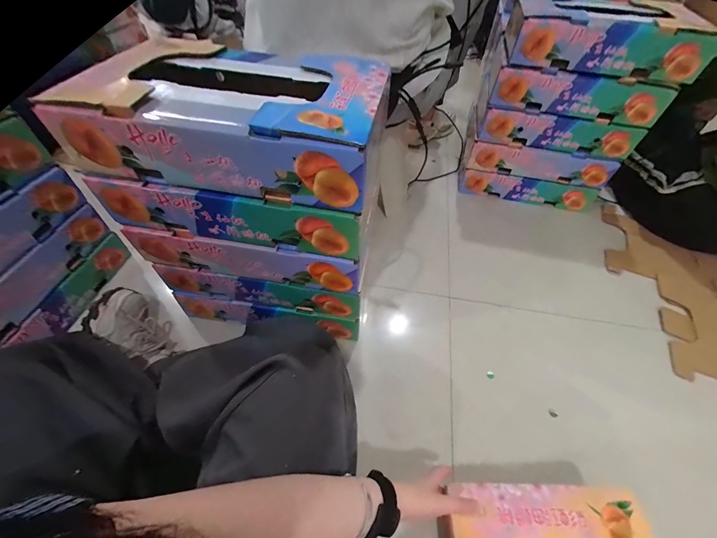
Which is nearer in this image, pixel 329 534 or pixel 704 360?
pixel 329 534

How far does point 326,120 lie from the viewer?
1.168 feet

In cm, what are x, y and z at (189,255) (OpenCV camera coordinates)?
(-29.7, -2.4, 55.3)

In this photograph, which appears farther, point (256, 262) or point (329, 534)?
point (256, 262)

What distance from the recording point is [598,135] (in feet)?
2.715

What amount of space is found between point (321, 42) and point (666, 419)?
1.052m

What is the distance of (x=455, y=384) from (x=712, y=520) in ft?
1.642

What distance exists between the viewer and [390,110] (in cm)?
68.1

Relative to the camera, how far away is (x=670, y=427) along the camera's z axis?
629mm

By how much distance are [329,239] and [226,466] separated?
32.3cm

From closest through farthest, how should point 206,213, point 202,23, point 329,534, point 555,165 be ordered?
point 329,534
point 206,213
point 555,165
point 202,23

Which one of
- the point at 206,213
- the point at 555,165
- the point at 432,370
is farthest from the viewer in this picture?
the point at 555,165

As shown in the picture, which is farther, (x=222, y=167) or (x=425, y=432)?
(x=425, y=432)

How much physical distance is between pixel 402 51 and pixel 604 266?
0.762 m

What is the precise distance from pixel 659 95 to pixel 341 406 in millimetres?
976

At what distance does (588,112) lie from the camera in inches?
31.29

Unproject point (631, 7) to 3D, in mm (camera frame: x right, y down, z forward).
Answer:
(649, -621, 747)

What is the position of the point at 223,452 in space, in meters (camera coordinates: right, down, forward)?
(-0.172, 0.234, 0.401)

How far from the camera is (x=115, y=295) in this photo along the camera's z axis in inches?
25.33

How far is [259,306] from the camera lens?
0.647 m

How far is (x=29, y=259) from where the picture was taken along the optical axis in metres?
0.590

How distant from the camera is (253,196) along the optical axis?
419 millimetres

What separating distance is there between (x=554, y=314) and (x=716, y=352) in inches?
12.85
